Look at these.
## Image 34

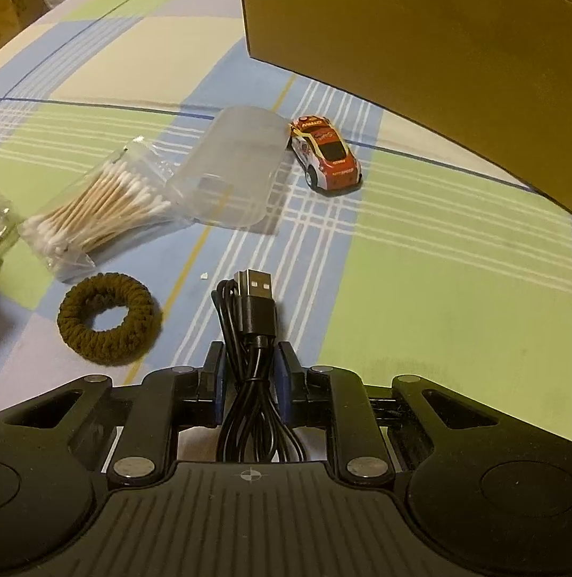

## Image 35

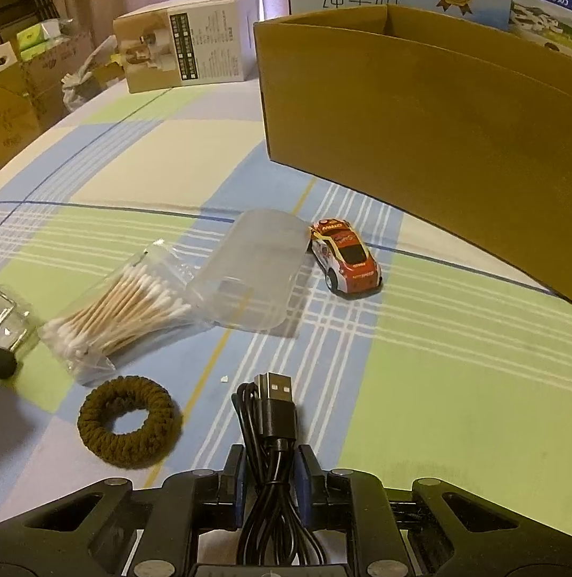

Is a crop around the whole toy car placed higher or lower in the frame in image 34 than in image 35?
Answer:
higher
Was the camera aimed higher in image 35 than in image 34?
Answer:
yes
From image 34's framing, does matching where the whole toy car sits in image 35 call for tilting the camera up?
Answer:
yes
